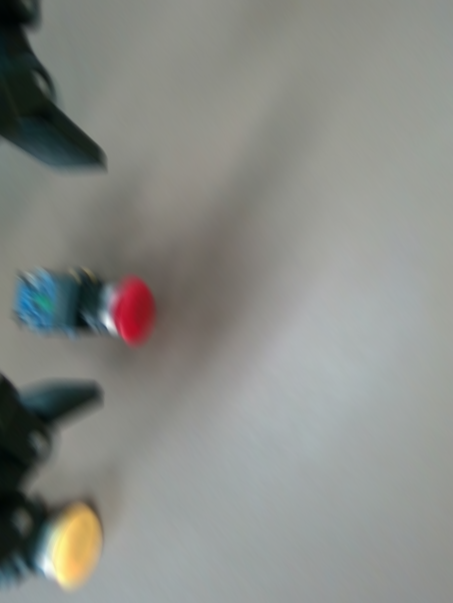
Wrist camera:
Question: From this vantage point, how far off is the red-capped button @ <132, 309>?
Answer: 218 millimetres.

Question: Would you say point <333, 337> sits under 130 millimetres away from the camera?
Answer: No.

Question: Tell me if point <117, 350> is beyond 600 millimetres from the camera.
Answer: No.

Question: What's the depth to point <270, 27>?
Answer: 238 millimetres.

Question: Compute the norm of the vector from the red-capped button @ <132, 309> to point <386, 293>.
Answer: 151 millimetres.

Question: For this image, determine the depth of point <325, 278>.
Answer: 221 millimetres.

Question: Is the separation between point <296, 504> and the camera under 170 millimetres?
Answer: No.

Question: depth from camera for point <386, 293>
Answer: 215 millimetres.

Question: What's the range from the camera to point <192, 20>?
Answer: 247 millimetres.

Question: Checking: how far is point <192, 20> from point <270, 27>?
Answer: 55 millimetres.

